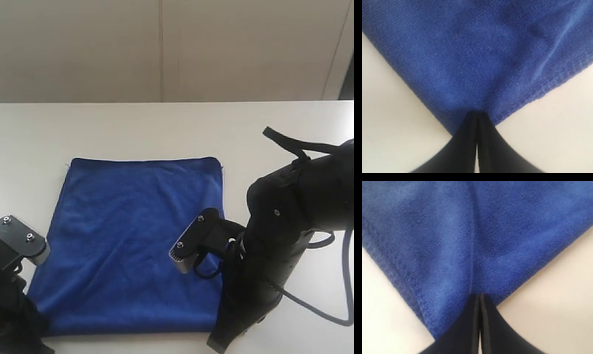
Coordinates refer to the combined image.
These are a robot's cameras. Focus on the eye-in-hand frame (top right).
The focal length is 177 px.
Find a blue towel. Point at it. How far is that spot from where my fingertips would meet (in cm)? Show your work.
Where the fingertips would meet: at (476, 125), depth ~ 12.0 cm
Blue towel: at (480, 53), depth ~ 10.9 cm
Forward = object depth - fingertip depth = 10.9 - 12.0 = -1.1 cm
Right of the fingertips ~ 0.3 cm
Down from the fingertips ~ -4.7 cm
Straight-line distance = sqrt(forward**2 + right**2 + down**2) = sqrt((-1.1)**2 + 0.3**2 + (-4.7)**2) = 4.8 cm
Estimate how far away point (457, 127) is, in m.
0.12
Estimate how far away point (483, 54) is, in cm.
11.0
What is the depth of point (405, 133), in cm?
12.7
